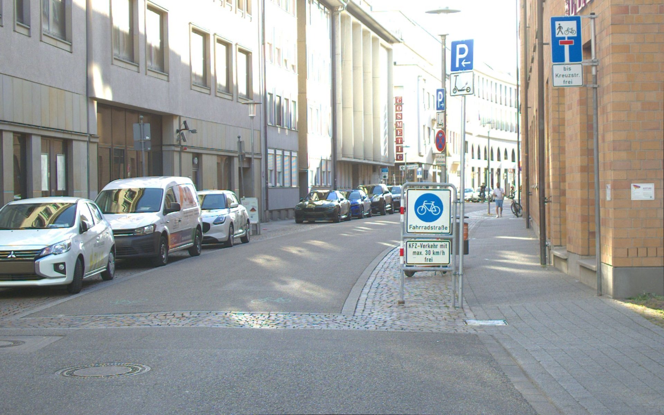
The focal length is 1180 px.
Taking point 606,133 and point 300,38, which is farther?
point 300,38

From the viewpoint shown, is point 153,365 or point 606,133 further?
point 606,133

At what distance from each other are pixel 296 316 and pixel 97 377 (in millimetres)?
5049

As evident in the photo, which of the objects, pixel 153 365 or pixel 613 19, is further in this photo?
pixel 613 19

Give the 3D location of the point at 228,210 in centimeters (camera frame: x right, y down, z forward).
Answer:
(-260, 17, 3021)

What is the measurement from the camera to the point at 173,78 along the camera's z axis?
3705 cm

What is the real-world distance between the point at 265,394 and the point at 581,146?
11.3 m

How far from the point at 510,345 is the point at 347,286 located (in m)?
6.60

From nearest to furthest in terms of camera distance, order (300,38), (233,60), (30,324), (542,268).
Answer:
(30,324)
(542,268)
(233,60)
(300,38)

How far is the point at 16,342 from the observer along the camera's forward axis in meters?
12.0

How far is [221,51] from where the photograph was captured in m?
43.0

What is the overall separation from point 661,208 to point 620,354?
5.02 metres

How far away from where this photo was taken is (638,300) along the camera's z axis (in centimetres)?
1524

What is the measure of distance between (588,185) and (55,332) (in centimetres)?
898

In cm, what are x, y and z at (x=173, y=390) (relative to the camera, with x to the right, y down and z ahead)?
(-117, 139, 883)

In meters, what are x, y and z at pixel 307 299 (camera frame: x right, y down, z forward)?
(-0.30, 1.30, 16.14)

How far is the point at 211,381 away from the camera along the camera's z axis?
9.18m

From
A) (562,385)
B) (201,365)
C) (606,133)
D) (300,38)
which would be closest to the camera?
(562,385)

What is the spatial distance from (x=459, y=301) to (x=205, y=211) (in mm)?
11370

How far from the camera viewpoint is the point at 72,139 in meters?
29.1

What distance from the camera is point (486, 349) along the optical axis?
11.6 metres

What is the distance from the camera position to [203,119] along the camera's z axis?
134ft

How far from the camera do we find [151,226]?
2324cm
